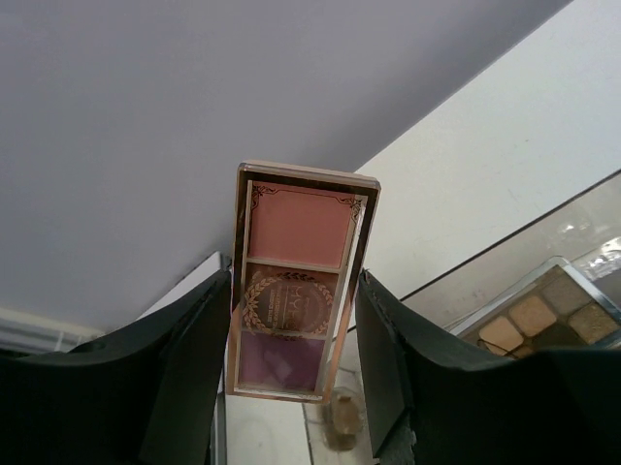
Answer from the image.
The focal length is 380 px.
Width across the palette at (305, 218), please.
approximately 45mm
